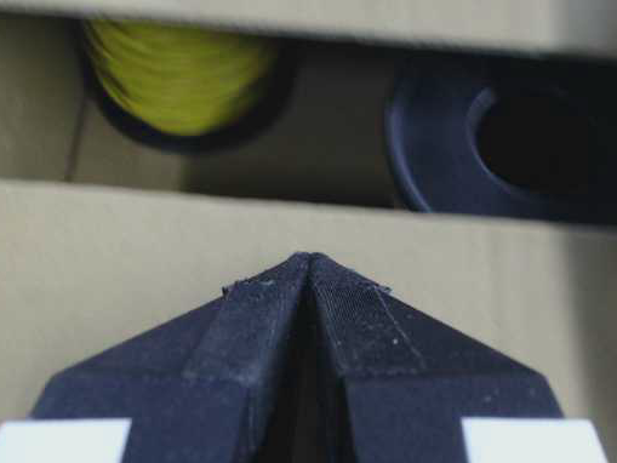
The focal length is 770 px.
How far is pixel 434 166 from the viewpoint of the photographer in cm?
18.3

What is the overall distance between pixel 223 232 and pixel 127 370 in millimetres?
93

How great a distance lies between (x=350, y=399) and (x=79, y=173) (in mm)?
226

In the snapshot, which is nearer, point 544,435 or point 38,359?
point 544,435

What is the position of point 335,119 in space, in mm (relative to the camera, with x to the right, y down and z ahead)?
(10, -43, 297)

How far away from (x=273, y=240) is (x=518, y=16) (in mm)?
92

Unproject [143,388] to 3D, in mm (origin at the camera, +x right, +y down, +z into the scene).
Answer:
(-16, 15, 74)

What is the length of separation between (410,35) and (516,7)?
0.100 feet

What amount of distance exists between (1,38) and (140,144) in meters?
0.078

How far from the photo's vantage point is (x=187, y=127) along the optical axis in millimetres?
280

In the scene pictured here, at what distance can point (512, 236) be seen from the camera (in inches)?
6.88

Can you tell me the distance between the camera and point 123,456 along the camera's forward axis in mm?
67

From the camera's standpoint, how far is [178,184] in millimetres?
281

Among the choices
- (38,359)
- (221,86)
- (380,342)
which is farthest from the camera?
(221,86)

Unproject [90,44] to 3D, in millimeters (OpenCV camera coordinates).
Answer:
(-73, -63, 260)

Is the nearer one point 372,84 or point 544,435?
point 544,435

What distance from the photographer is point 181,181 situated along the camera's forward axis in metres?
0.282

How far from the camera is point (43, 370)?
0.507ft

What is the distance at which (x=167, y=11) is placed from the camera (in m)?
0.200

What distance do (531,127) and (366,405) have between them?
0.466ft

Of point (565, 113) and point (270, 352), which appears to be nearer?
point (270, 352)

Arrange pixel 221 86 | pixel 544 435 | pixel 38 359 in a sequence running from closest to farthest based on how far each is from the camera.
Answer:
1. pixel 544 435
2. pixel 38 359
3. pixel 221 86

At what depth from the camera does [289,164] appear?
288 millimetres
